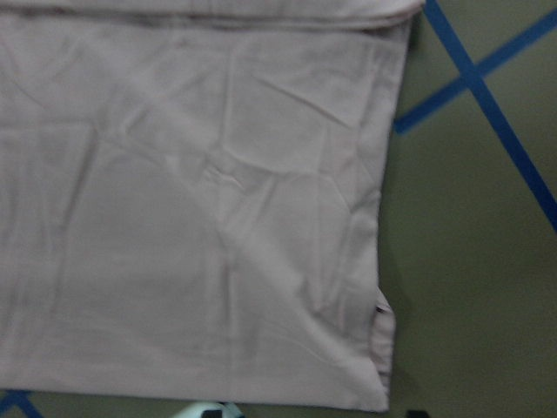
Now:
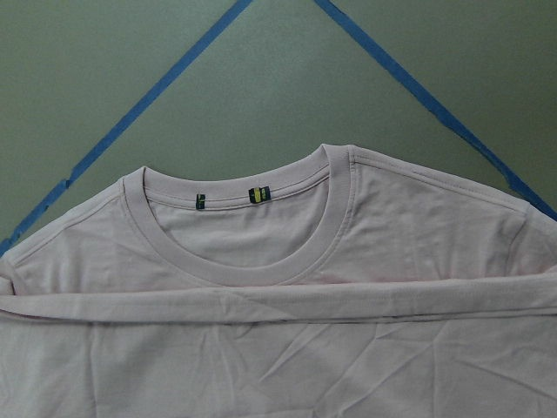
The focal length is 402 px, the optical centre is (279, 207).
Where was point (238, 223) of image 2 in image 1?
out of view
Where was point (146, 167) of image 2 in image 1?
out of view
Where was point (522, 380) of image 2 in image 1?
[317, 104]
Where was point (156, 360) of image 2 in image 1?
out of view
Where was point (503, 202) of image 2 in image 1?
out of view
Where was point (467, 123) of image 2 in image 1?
out of view
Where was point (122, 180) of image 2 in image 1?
out of view
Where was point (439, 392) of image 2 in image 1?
[231, 110]
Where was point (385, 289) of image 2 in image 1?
out of view
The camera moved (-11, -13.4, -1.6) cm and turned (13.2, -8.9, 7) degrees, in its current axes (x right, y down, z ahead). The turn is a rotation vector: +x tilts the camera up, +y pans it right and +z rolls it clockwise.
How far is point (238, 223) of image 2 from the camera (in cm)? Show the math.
In image 1: out of view, so can't triangulate
Depth ≈ 32.8 cm
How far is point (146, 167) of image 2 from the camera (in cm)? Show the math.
In image 1: out of view, so can't triangulate
Depth ≈ 34.5 cm
